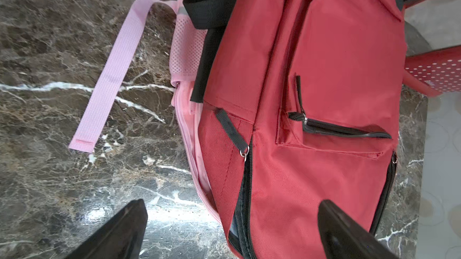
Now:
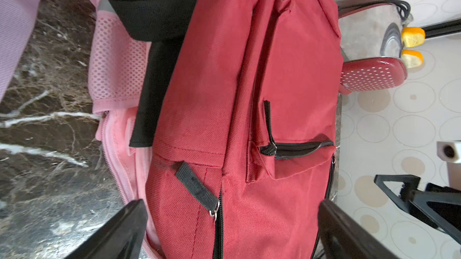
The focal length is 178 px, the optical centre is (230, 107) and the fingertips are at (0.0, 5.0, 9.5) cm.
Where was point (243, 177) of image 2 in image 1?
[273, 139]
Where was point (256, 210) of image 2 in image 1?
[286, 175]
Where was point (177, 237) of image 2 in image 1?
[215, 163]
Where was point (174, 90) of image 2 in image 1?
[218, 58]
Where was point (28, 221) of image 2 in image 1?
[132, 150]
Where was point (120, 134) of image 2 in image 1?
[186, 100]
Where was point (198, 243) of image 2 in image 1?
[230, 173]
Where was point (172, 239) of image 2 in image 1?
[212, 164]
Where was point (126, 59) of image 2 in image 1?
[192, 47]
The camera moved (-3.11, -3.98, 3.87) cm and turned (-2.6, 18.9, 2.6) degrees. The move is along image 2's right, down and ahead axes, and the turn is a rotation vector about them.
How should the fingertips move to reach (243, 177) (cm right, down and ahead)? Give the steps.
Match in image 1: (273, 139)
Lens distortion: small
With the camera's turn undone = (273, 139) rotated by (2.6, -18.9, -2.6) degrees = (215, 129)
Disparity in y = 129 - 177 = -48 px
Pixels from centre = 129 - 107 = 22 px
Depth = (focal length * move down - pixels from centre * move ahead) / disparity = (178 * (-3.98) - 22 * 3.87) / (-48) = (-708.44 - 85.14) / (-48) = -793.58 / (-48) = 16.5 cm
Right of the camera ~ 1.2 cm
Down from the camera ~ 6.1 cm
Offset = (right, down, depth) - fingertips = (1.2, 6.1, 16.5) - (0.0, 5.0, 9.5) = (1.2, 1.1, 7.0) cm
Between the fingers? no
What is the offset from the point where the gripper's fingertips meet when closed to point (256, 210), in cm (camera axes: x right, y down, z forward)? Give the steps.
Match in image 1: (286, 175)
Lens distortion: small
With the camera's turn undone = (286, 175) rotated by (2.6, -18.9, -2.6) degrees = (228, 162)
Disparity in y = 162 - 210 = -48 px
Pixels from centre = 162 - 107 = 55 px
Depth = (focal length * move down - pixels from centre * move ahead) / disparity = (178 * (-3.98) - 55 * 3.87) / (-48) = (-708.44 - 212.85) / (-48) = -921.29 / (-48) = 19.2 cm
Right of the camera ~ 2.8 cm
Down from the camera ~ 10.5 cm
Offset = (right, down, depth) - fingertips = (2.8, 10.5, 19.2) - (0.0, 5.0, 9.5) = (2.8, 5.5, 9.7) cm
Between the fingers? no
